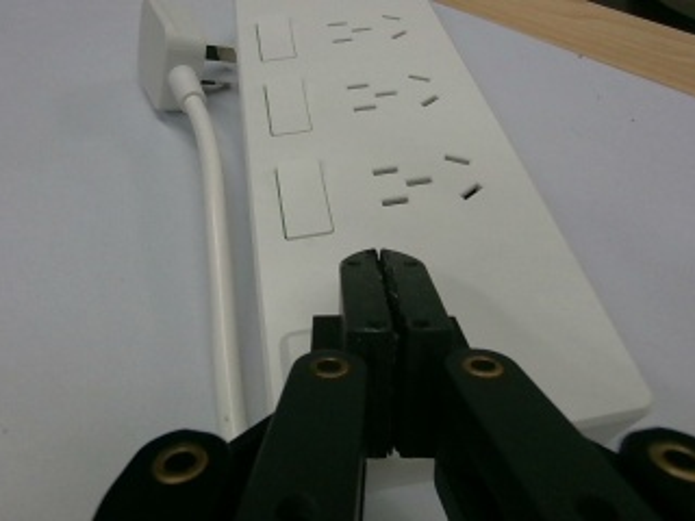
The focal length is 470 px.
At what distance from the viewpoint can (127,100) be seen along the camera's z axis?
208 mm

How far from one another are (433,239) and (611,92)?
13.8 centimetres

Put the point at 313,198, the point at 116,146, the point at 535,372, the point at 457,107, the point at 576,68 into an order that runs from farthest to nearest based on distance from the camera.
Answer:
the point at 576,68 > the point at 116,146 > the point at 457,107 > the point at 313,198 > the point at 535,372

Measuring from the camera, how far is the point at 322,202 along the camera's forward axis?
13.7 cm

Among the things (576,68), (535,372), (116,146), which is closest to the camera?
(535,372)

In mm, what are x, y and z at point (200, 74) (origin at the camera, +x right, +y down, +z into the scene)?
(-59, -75, 188)

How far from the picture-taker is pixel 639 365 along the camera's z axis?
135 millimetres

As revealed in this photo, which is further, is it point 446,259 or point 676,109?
point 676,109

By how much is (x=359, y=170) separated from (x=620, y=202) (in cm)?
9.8

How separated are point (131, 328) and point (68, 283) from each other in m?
0.030

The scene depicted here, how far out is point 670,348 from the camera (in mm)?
138

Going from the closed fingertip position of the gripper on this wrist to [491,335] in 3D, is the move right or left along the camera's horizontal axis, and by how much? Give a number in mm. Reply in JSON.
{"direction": "right", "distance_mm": 28}

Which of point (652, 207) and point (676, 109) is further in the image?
point (676, 109)

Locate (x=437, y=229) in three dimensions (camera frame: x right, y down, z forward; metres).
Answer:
(0.025, -0.009, 0.132)

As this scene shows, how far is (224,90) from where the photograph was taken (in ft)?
0.699

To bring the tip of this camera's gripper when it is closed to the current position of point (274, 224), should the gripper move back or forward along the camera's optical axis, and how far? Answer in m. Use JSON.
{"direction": "forward", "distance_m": 0.021}

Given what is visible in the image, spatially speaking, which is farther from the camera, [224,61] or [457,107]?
[224,61]

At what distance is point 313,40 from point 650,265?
0.148 meters

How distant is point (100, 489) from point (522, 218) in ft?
0.435

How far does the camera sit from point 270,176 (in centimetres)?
14.5

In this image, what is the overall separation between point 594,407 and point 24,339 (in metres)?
0.156

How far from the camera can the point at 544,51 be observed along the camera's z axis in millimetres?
226

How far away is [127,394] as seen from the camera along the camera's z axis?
131 millimetres

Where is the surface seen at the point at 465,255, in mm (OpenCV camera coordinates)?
(32, -1, 127)

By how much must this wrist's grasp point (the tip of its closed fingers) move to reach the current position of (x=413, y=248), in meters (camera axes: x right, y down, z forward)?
(0.011, -0.010, 0.016)

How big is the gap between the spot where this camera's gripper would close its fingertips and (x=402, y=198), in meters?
0.037

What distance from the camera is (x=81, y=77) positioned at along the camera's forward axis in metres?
0.220
